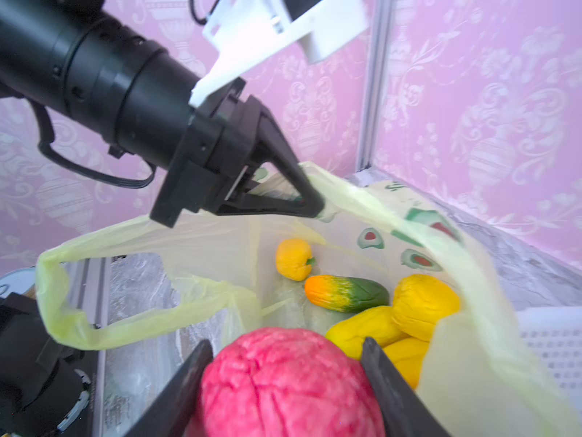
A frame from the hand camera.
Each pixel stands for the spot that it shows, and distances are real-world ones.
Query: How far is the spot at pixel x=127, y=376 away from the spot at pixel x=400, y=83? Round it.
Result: about 79 cm
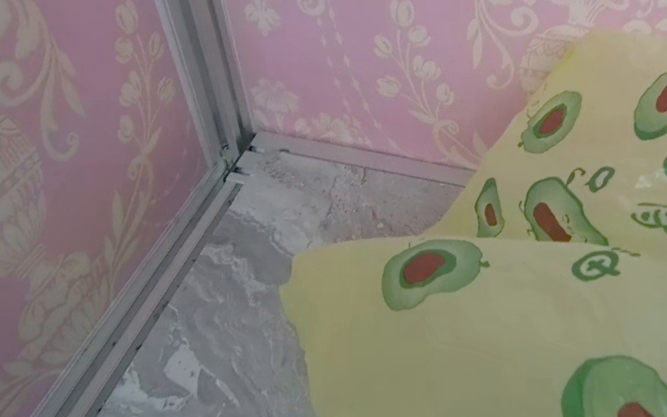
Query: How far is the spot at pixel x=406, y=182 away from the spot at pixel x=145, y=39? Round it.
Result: about 24 cm
